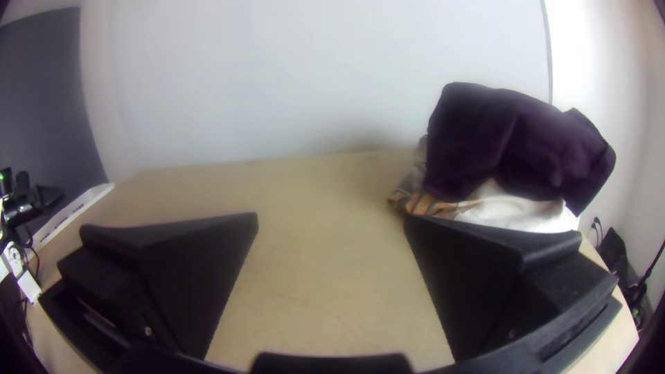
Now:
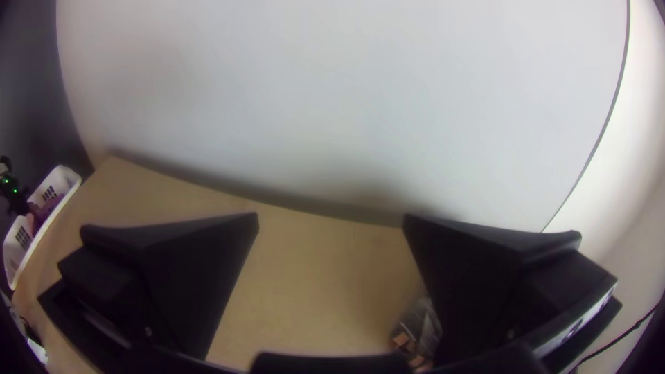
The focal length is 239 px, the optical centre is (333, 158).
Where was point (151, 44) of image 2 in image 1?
[179, 70]
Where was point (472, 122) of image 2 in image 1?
[420, 58]
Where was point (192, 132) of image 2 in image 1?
[216, 133]
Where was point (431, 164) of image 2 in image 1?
[403, 103]
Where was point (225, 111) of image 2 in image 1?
[241, 106]
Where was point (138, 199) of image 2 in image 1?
[170, 179]
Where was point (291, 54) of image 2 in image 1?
[281, 49]
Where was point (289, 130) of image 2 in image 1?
[289, 106]
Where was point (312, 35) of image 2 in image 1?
[292, 34]
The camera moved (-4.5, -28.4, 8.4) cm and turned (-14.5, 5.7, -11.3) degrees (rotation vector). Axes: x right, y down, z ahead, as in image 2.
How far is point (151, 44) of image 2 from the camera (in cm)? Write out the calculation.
In image 1: (179, 70)
Lens distortion: too large to triangulate
Depth ≈ 44.6 cm
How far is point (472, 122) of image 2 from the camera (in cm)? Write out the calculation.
In image 1: (420, 58)
Lens distortion: too large to triangulate
Depth ≈ 43.0 cm
